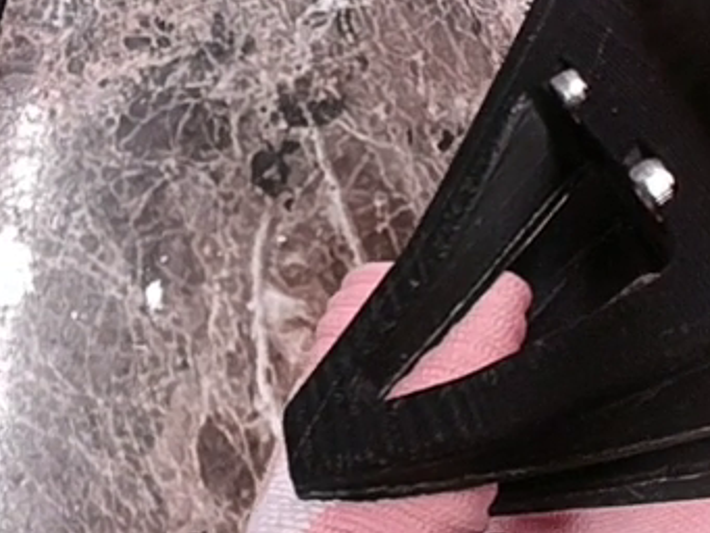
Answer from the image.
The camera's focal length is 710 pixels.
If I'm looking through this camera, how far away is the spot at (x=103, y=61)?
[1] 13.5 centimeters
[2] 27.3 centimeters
[1] 13.5 centimeters
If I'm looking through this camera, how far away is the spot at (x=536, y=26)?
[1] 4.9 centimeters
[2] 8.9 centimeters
[2] 8.9 centimeters
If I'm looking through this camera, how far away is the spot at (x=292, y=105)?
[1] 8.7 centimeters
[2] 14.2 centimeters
[2] 14.2 centimeters
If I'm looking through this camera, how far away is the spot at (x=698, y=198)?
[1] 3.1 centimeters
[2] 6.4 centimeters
[2] 6.4 centimeters
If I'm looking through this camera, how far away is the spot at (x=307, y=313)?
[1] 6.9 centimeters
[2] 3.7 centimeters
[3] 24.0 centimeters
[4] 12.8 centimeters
[4] 12.8 centimeters
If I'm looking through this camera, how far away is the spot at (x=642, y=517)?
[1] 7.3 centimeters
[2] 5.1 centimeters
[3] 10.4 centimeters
[3] 10.4 centimeters
